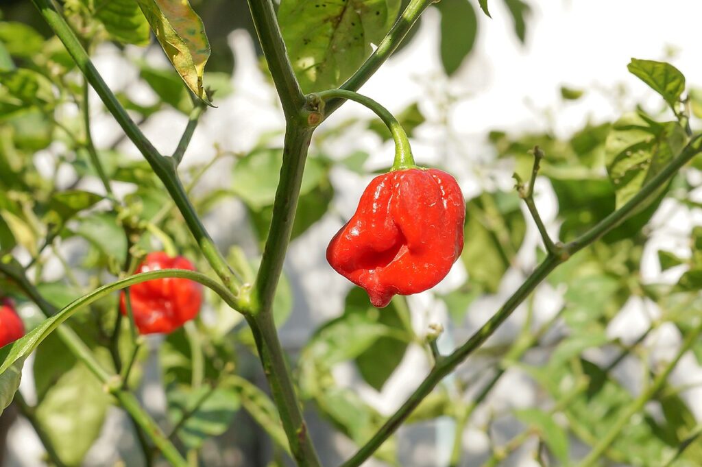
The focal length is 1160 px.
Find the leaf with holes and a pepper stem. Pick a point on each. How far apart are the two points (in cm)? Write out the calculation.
Leaf with holes: pixel (639, 152), depth: about 42.4 cm
Pepper stem: pixel (386, 118), depth: about 34.4 cm
Difference across the image: about 9.5 cm
Depth difference = 42.4 - 34.4 = 8.0 cm
Distance = sqrt(difference across the image^2 + depth difference^2) = sqrt(9.5^2 + 8.0^2) = 12.4 cm
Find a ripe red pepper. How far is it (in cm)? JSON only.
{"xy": [401, 234], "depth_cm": 35.7}
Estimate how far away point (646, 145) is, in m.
0.422
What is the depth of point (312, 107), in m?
0.324
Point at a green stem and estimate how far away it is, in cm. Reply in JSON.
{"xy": [282, 216], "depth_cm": 34.2}
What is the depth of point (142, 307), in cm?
49.6
